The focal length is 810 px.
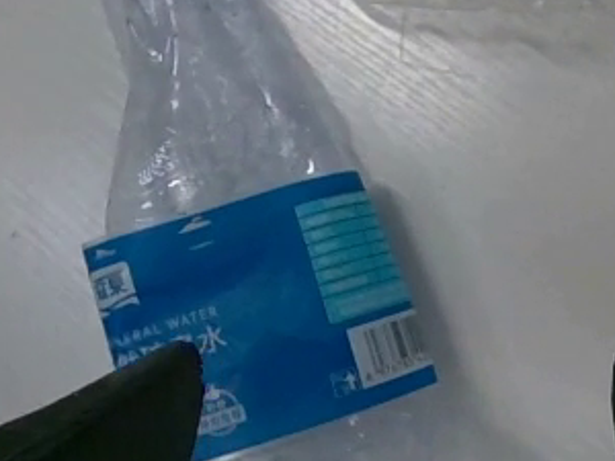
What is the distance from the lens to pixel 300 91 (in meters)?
0.241

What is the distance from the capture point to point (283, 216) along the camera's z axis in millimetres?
217

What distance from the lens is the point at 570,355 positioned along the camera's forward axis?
0.229 m

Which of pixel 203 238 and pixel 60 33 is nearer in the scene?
pixel 203 238

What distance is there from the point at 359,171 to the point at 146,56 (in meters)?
0.069

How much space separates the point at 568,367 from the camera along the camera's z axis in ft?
0.753

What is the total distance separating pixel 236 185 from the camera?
8.61 inches

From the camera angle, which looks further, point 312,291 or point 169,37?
point 169,37

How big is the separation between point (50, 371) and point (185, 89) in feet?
0.386

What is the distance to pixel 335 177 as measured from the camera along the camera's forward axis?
0.221 metres

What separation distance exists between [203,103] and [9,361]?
0.414 feet

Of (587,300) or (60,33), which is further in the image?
(60,33)

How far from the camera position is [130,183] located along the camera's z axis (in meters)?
0.221

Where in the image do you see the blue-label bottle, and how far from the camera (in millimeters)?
[253,289], 215 millimeters

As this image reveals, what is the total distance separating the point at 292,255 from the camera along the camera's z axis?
0.215 meters

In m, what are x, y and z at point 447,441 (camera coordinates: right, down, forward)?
(0.043, 0.065, 0.242)

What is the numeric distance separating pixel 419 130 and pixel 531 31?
0.044 m

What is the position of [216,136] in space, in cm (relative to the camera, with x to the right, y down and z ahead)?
(-2.4, -2.5, 22.2)
